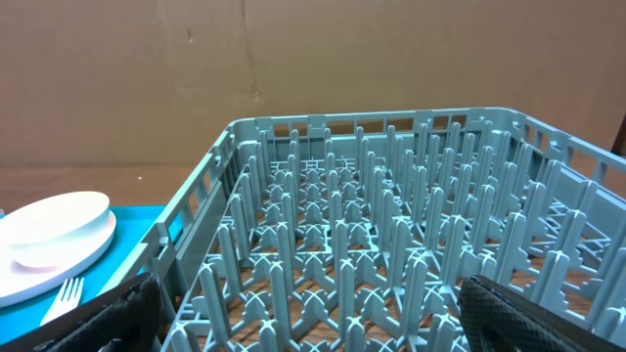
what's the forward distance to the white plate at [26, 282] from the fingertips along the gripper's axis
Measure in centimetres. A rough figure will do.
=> Roughly 19 centimetres.
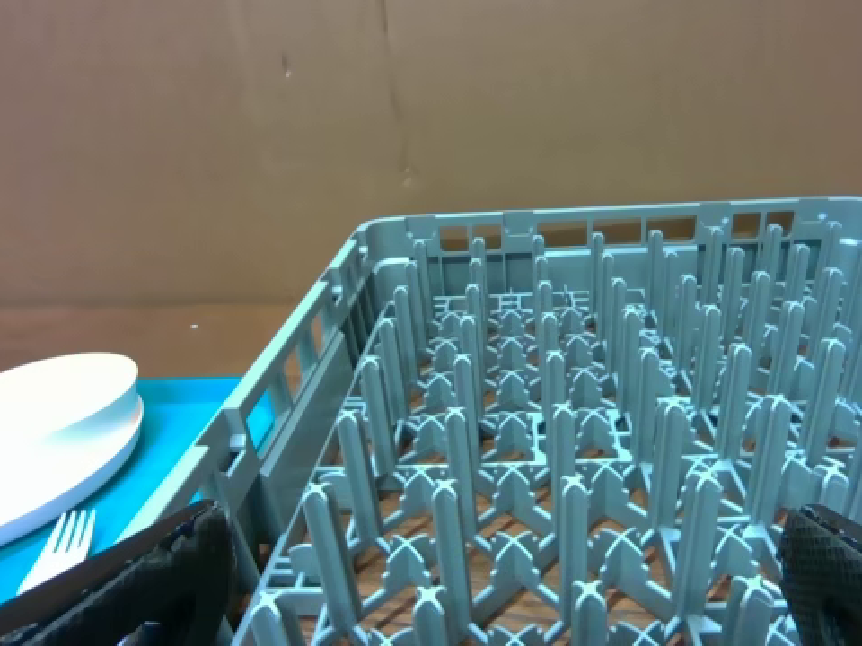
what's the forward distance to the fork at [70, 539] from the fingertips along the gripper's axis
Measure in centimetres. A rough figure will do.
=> Roughly 17 centimetres.
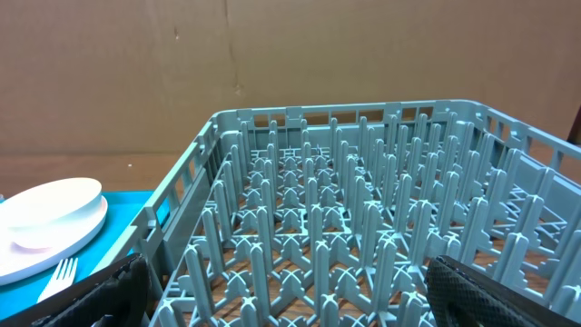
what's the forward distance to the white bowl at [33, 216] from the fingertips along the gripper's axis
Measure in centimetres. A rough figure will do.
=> Roughly 24 centimetres.
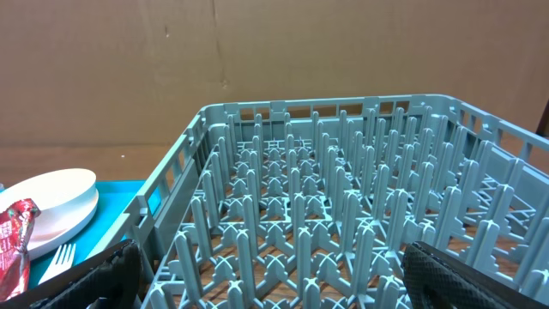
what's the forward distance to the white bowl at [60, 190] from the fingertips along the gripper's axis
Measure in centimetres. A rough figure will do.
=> Roughly 27 centimetres.
